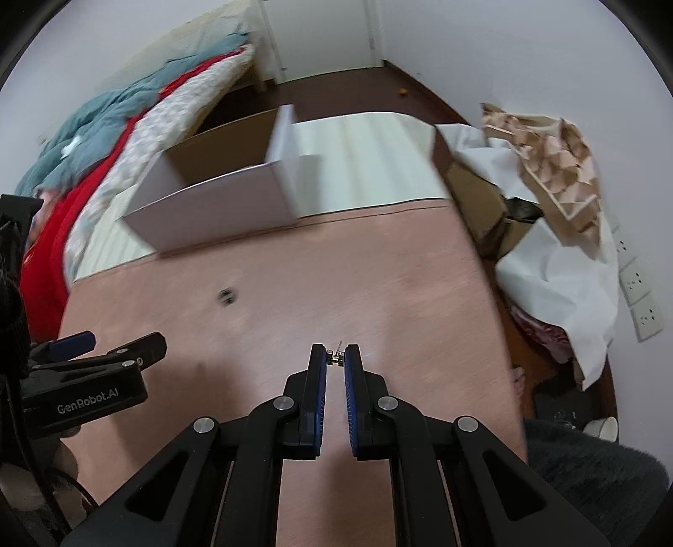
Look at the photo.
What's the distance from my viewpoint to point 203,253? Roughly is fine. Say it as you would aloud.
Nine inches.
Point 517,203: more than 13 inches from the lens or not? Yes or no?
Yes.
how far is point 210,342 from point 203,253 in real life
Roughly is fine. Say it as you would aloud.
Four inches.
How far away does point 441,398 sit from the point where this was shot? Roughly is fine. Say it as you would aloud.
Six inches.
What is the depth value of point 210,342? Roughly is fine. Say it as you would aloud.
Seven inches.
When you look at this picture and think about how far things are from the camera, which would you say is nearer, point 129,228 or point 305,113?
Point 129,228.
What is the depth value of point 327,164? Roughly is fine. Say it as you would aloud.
Eleven inches.
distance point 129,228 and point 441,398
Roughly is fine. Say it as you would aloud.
Twelve inches.
